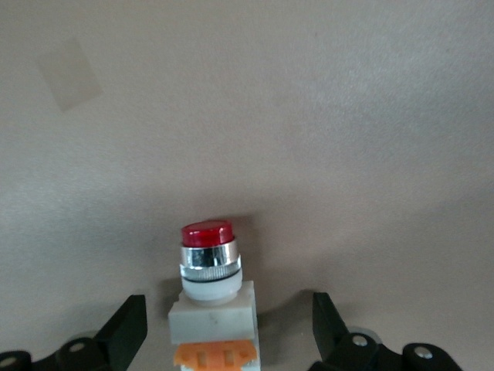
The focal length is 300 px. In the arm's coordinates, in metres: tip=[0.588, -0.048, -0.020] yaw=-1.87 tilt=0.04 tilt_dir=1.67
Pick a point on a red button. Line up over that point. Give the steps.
Red button: pixel (211, 297)
Spot straight below the gripper: (230, 302)
Error right in the image ≈ -0.006 m
Error up in the image ≈ 0.016 m
Image right, in the arm's axes = (cos(yaw), sin(yaw)) = (cos(-1.87), sin(-1.87)) = (-0.295, -0.956)
Image up, in the arm's axes = (-sin(yaw), cos(yaw)) = (0.956, -0.295)
Move = error right × image right + error up × image up = -0.006 × (-0.295, -0.956) + 0.016 × (0.956, -0.295) = (0.017, 0.001) m
Target = tip + move = (0.588, -0.048) + (0.017, 0.001) = (0.605, -0.047) m
Distance to move = √(0.017² + 0.001²) = 0.017 m
Lined up already (within 0.02 m)? 0.017 < 0.02, so yes
